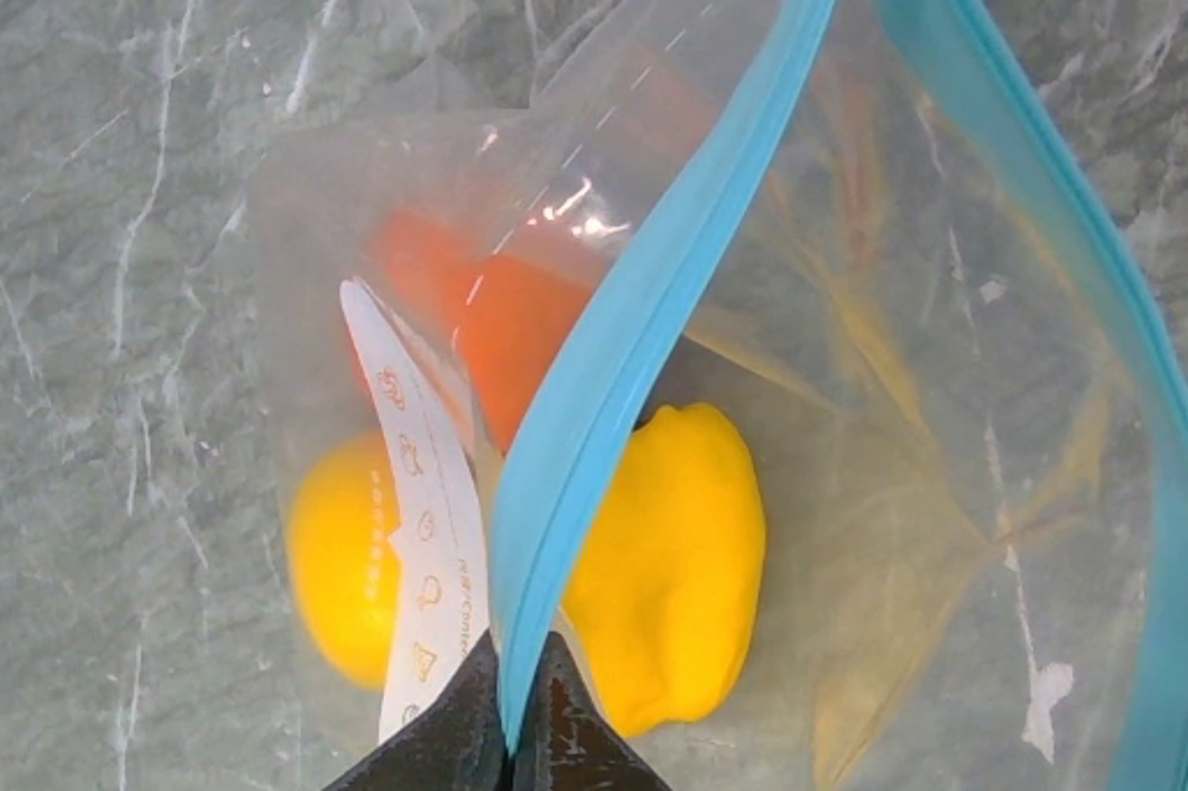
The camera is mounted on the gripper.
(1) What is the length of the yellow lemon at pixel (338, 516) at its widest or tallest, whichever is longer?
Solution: About 2.6 inches.
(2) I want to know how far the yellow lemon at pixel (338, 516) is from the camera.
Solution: About 11.2 inches.
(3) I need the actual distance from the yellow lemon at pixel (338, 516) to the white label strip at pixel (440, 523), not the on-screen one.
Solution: About 1.5 inches.
